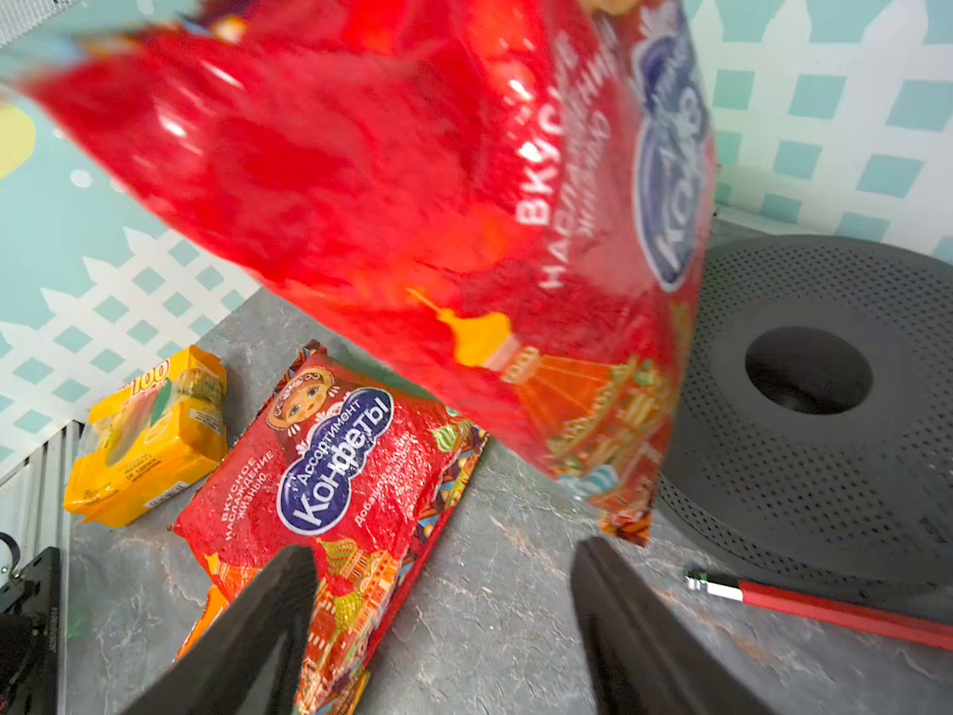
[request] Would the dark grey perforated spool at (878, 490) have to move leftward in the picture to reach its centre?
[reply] yes
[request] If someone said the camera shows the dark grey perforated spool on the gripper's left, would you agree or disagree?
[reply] disagree
